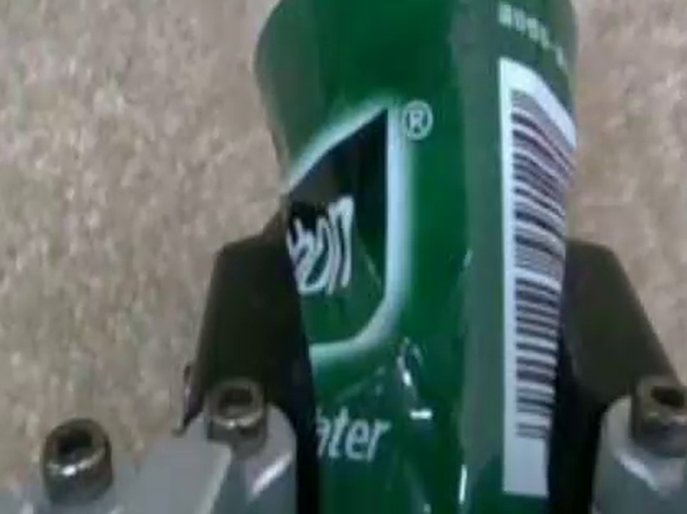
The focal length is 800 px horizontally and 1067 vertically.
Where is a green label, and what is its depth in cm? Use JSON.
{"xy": [419, 58], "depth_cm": 10.1}
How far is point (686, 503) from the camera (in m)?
0.083
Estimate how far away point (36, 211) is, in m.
0.169
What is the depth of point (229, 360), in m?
0.100
